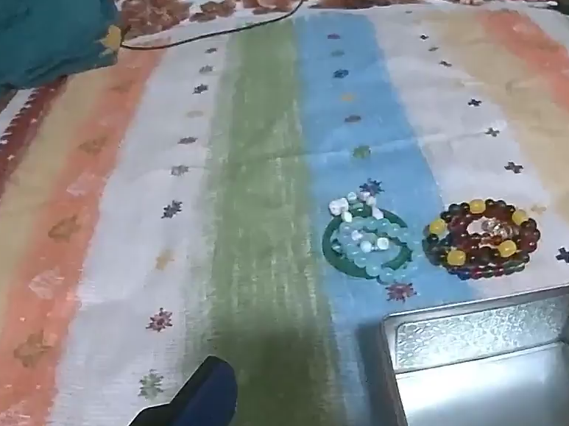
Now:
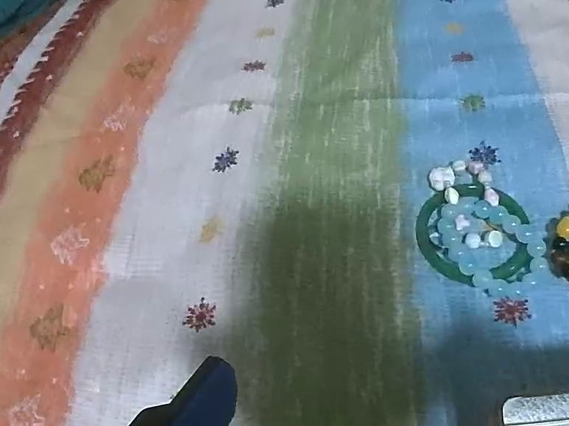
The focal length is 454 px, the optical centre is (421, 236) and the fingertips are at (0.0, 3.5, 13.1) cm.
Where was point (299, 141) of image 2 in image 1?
[229, 192]
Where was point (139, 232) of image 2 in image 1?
[105, 268]
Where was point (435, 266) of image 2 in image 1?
[339, 267]
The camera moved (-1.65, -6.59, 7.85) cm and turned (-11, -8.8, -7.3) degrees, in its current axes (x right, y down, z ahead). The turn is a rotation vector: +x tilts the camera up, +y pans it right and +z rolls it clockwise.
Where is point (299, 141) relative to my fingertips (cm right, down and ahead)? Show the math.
Same point in image 1: (229, 192)
Lens distortion: significant, but it mostly cancels in the depth
With the camera's turn undone = (229, 192) rotated by (11, 8.8, 7.3) degrees = (313, 86)
Parallax in y = 86 - 141 = -55 px
Pixels from centre = 86 - 236 = -150 px
Depth = (focal length · move down - pixels from centre · move ahead) / parallax = (454 · (-6.59) - (-150) · 7.85) / (-55) = (-2991.86 - (-1177.5)) / (-55) = -1814.36 / (-55) = 33.0 cm
Right of the camera ≈ -9.2 cm
Down from the camera ≈ -7.2 cm
From the fingertips = (right, down, depth) - fingertips = (-9.2, -7.2, 33.0) - (0.0, 3.5, 13.1) = (-9.2, -10.7, 19.9) cm
Between the fingers? no
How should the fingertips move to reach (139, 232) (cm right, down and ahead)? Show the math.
Same point in image 1: (105, 268)
Lens distortion: significant, but it mostly cancels in the depth
With the camera's turn undone = (105, 268) rotated by (11, 8.8, 7.3) degrees = (200, 148)
Parallax in y = 148 - 232 = -84 px
Pixels from centre = 148 - 236 = -88 px
Depth = (focal length · move down - pixels from centre · move ahead) / parallax = (454 · (-6.59) - (-88) · 7.85) / (-84) = (-2991.86 - (-690.8)) / (-84) = -2301.06 / (-84) = 27.4 cm
Right of the camera ≈ -19.8 cm
Down from the camera ≈ -0.3 cm
From the fingertips = (right, down, depth) - fingertips = (-19.8, -0.3, 27.4) - (0.0, 3.5, 13.1) = (-19.8, -3.8, 14.3) cm
Between the fingers? no
